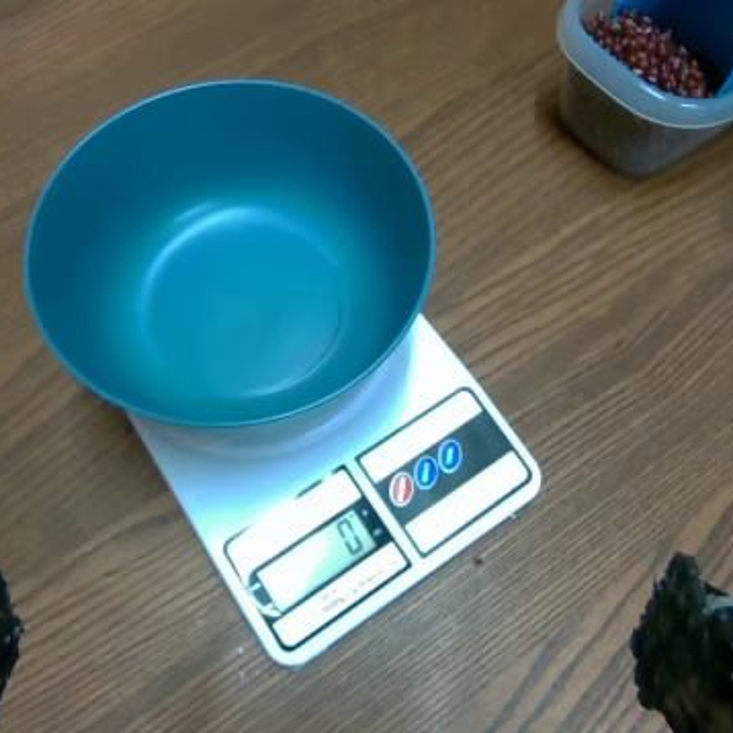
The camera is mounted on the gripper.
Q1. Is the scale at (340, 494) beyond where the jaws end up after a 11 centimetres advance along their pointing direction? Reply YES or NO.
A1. YES.

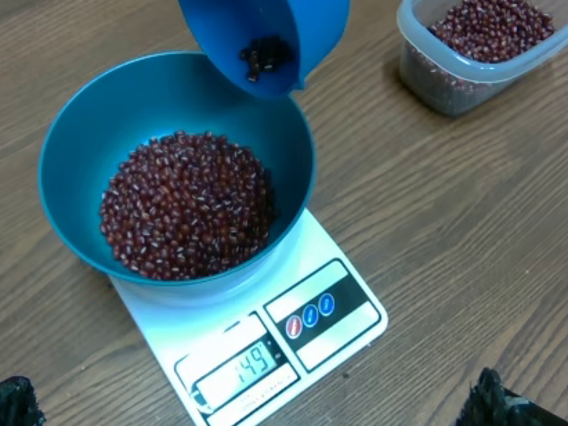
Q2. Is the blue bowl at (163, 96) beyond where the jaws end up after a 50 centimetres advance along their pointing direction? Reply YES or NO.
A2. NO.

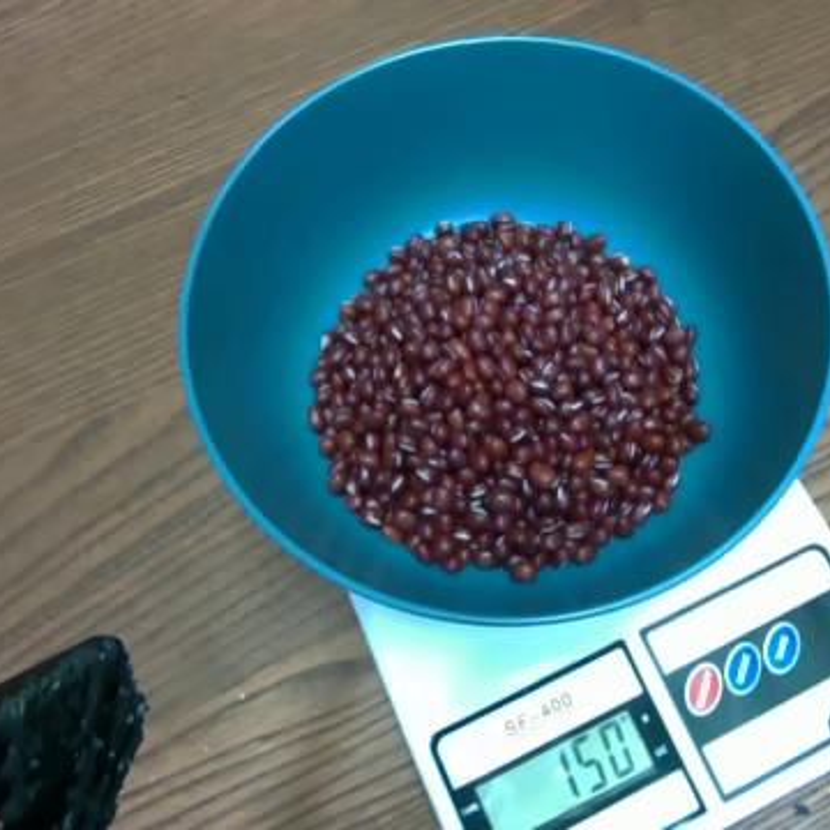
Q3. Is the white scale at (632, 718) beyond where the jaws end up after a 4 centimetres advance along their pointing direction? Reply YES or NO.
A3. YES.

